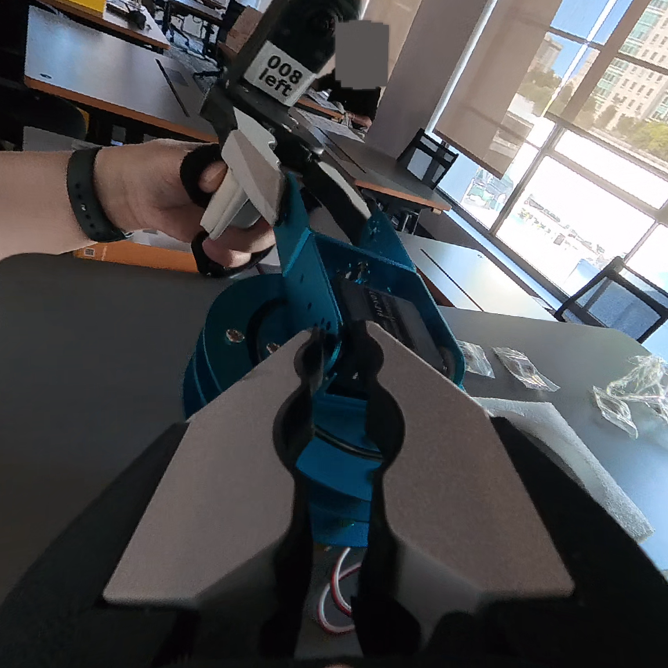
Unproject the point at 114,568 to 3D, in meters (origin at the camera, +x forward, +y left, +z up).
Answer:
(0.066, 0.031, -0.034)

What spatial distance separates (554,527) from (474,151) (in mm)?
5028

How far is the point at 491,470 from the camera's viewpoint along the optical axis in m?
0.08

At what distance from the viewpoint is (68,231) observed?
341 mm

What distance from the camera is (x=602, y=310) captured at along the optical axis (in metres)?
2.53

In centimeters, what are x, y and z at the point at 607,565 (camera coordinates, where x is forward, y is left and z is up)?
(6.4, -4.0, -3.4)

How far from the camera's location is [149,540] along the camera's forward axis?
0.07m

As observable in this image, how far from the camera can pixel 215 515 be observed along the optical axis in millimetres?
74

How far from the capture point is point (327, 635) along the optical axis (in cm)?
17.2

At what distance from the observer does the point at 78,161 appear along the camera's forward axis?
12.96 inches

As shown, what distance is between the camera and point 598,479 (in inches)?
12.34

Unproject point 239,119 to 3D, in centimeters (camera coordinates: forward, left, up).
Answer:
(25.9, 4.9, 11.1)

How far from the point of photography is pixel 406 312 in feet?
0.59
